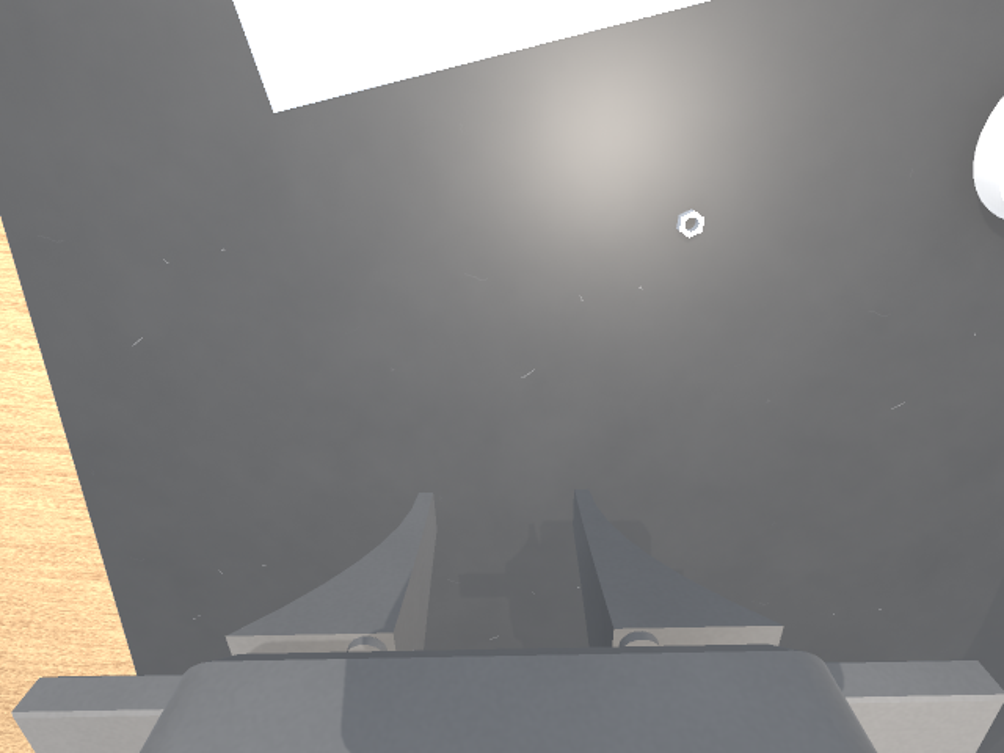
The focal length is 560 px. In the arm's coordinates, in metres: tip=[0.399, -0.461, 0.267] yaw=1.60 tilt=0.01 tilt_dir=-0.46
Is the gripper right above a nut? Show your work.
Nut: at (697, 223)
Spot straight below the gripper: (504, 250)
Error right in the picture ≈ 0.111 m
Error up in the picture ≈ 0.014 m
Picture right, in the arm's axes = (cos(yaw), sin(yaw)) = (cos(1.60), sin(1.60)) = (-0.029, 1.000)
Picture up, in the arm's axes = (-sin(yaw), cos(yaw)) = (-1.000, -0.029)
Move = error right * picture right + error up * picture up = 0.111 * (-0.029, 1.000) + 0.014 * (-1.000, -0.029) = (-0.017, 0.111) m
New position = tip + move = (0.399, -0.461) + (-0.017, 0.111) = (0.382, -0.350) m
Length of the move = sqrt((-0.017)^2 + 0.111^2) = 0.112 m
Lined up (within 0.02 m)? 0.112 >= 0.02, so no
